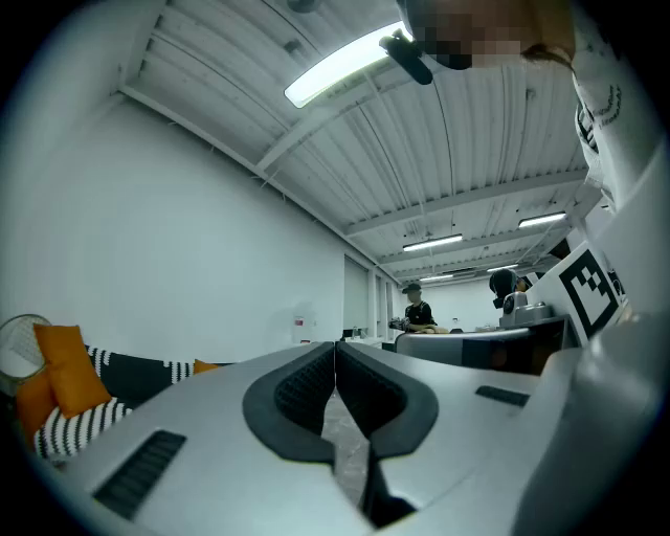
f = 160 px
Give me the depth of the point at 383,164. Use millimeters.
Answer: Approx. 1574 millimeters.
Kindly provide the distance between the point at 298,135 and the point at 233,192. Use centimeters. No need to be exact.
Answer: Approx. 86 centimeters.
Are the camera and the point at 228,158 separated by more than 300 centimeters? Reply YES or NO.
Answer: NO.
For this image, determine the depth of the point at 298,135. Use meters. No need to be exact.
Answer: Approx. 1.17 meters.
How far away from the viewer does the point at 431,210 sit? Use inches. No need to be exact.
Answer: Approx. 76 inches.
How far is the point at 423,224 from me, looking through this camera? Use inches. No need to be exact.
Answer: Approx. 99 inches.
